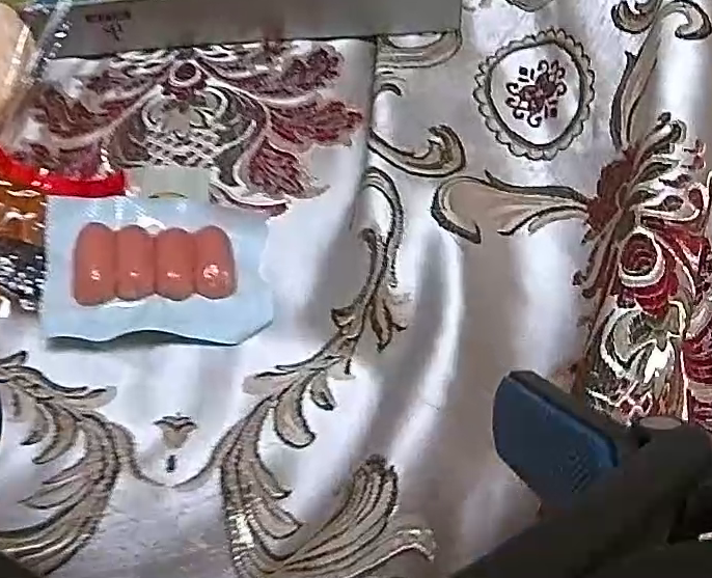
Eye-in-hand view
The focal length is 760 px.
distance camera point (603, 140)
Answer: 29.7 centimeters
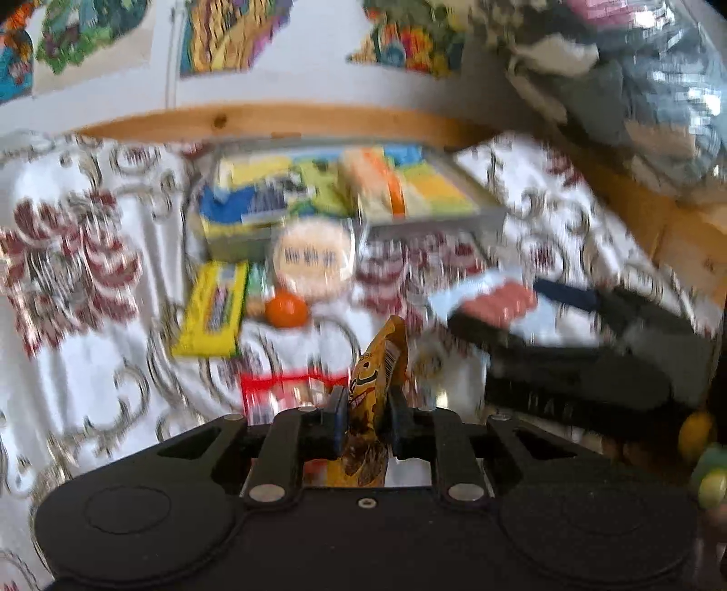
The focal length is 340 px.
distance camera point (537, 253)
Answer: 38.3 centimeters
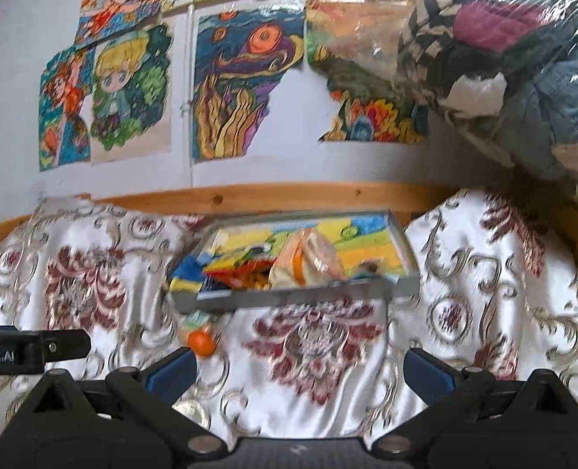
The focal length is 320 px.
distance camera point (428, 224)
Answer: 50.1 centimeters
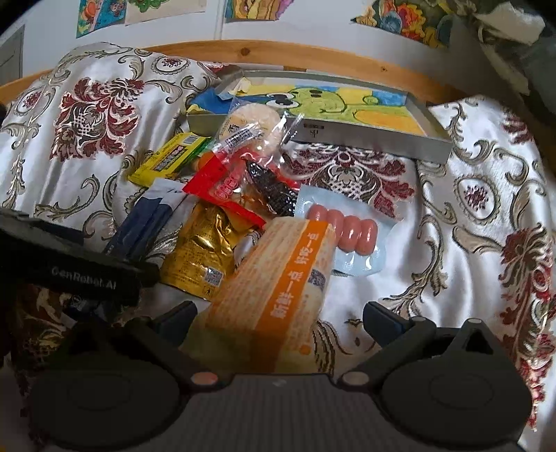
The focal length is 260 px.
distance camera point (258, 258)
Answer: 13.6 centimeters
